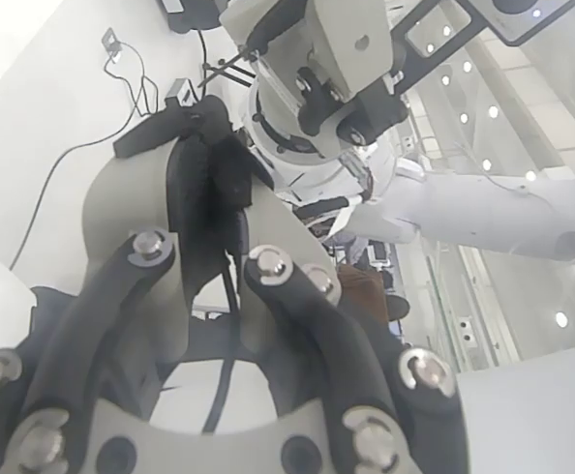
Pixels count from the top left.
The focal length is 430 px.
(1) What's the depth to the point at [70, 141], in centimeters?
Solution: 138.0 centimeters
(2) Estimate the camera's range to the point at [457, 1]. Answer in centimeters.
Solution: 21.0 centimeters
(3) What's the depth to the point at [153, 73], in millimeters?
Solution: 1991 millimeters
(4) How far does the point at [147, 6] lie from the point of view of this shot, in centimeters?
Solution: 195.7 centimeters
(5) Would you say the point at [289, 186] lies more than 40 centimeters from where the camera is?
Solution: no
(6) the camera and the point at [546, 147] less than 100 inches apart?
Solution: no
